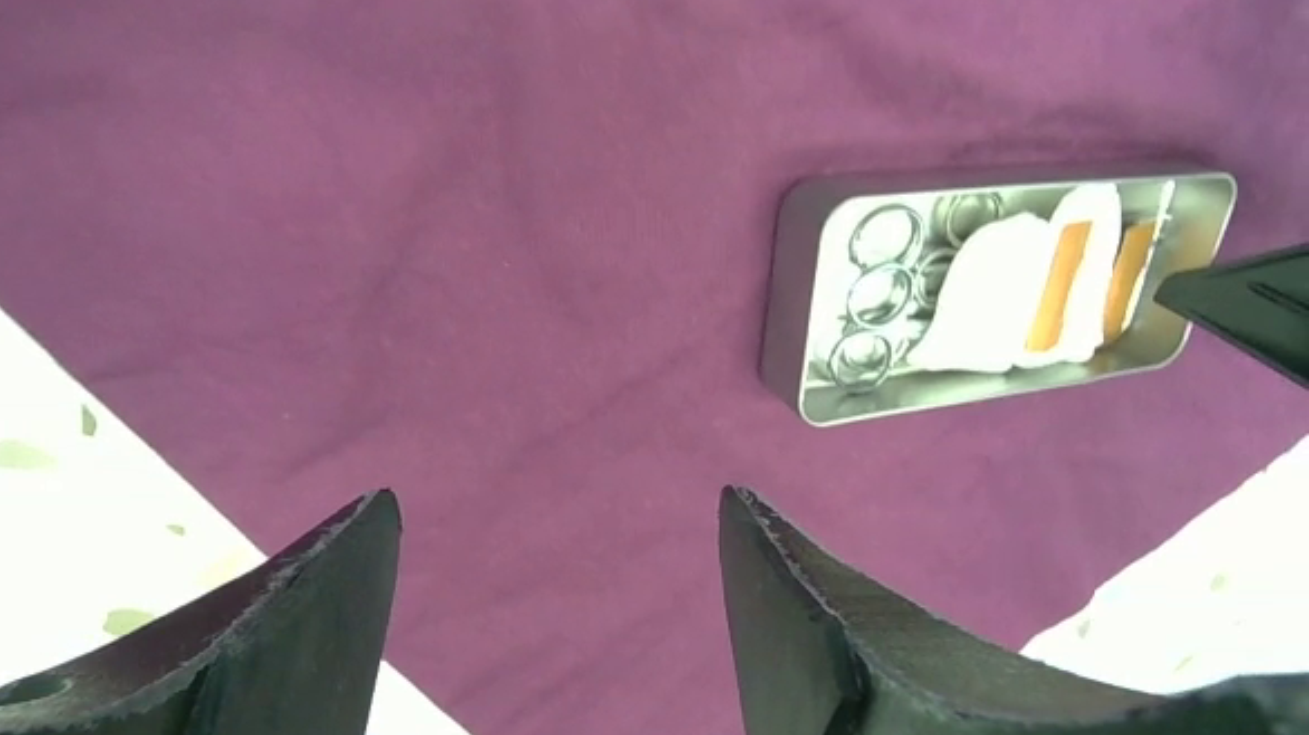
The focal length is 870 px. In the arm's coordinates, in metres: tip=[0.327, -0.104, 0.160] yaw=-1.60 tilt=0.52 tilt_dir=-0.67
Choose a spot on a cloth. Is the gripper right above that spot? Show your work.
Cloth: pixel (374, 141)
Where the gripper would land: (423, 249)
Offset right in the image ≈ -0.012 m
Offset up in the image ≈ 0.034 m
Image right, in the arm's axes = (cos(yaw), sin(yaw)) = (cos(-1.60), sin(-1.60)) = (-0.029, -1.000)
Image up, in the arm's axes = (-sin(yaw), cos(yaw)) = (1.000, -0.029)
Move = offset right × image right + offset up × image up = -0.012 × (-0.029, -1.000) + 0.034 × (1.000, -0.029) = (0.034, 0.011) m
Goal = tip + move = (0.327, -0.104) + (0.034, 0.011) = (0.361, -0.093) m
Length of the move = √(0.034² + 0.011²) = 0.036 m
Lined up (within 0.02 m)? 0.036 ≥ 0.02, so no
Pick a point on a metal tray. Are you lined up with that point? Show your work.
Metal tray: pixel (1191, 197)
Where the gripper would land: (423, 249)
Offset right in the image ≈ 0.316 m
Offset up in the image ≈ -0.004 m
Image right, in the arm's axes = (cos(yaw), sin(yaw)) = (cos(-1.60), sin(-1.60)) = (-0.029, -1.000)
Image up, in the arm's axes = (-sin(yaw), cos(yaw)) = (1.000, -0.029)
Move = offset right × image right + offset up × image up = 0.316 × (-0.029, -1.000) + (-0.004) × (1.000, -0.029) = (-0.013, -0.316) m
Goal = tip + move = (0.327, -0.104) + (-0.013, -0.316) = (0.314, -0.420) m
Length of the move = √((-0.013)² + (-0.316)²) = 0.316 m
Lined up (within 0.02 m)? 0.316 ≥ 0.02, so no
